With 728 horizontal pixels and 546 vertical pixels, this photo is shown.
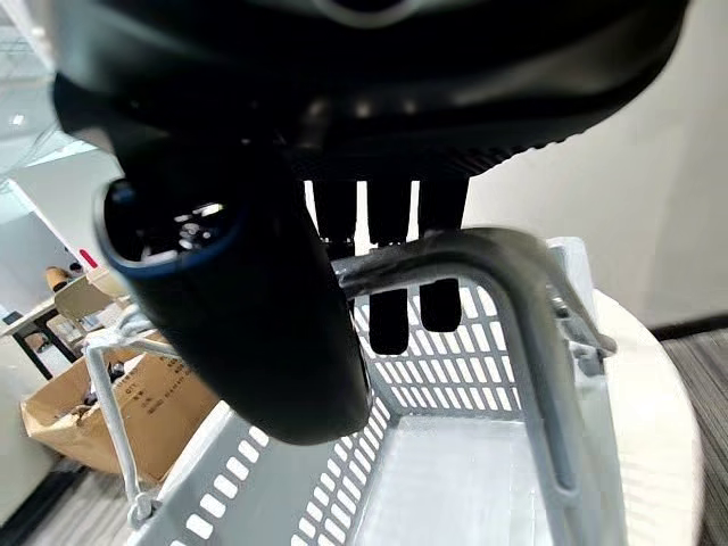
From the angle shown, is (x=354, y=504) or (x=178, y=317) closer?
(x=178, y=317)

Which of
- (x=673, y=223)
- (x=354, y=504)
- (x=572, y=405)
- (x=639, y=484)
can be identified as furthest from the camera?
(x=673, y=223)

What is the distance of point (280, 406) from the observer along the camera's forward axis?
6.7 cm

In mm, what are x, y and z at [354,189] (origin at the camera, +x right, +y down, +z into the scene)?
(-3, -30, 107)

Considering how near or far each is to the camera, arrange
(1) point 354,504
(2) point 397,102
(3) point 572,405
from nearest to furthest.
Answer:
(2) point 397,102 < (3) point 572,405 < (1) point 354,504

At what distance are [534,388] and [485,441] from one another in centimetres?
33.7

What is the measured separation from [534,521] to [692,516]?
0.11 metres

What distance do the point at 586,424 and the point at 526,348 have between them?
0.13 m

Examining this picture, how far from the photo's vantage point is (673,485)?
261mm

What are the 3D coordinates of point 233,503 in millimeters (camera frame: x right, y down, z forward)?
(-98, 167, 260)

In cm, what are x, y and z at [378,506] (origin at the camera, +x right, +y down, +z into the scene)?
(1.7, 24.2, 37.1)

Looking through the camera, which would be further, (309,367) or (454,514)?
(454,514)

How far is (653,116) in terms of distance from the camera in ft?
1.88

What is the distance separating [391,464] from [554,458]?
35.3 centimetres

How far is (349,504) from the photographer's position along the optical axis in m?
0.36

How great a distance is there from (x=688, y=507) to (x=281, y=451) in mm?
320

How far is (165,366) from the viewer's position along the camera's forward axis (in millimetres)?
1321

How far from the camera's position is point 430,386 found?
1.368ft

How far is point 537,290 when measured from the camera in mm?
75

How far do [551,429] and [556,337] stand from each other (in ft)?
0.09

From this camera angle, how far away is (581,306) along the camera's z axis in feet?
0.58

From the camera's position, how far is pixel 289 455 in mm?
314
